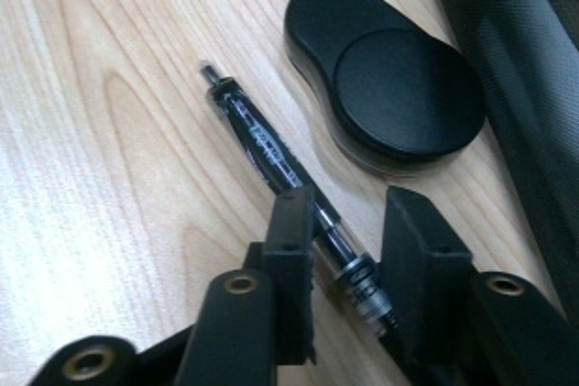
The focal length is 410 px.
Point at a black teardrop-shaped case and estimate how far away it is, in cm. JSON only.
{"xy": [392, 81], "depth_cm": 12.5}
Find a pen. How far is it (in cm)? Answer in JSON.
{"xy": [283, 171], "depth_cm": 10.1}
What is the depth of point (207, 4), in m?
0.15
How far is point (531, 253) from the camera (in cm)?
12.6
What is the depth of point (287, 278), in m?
0.07
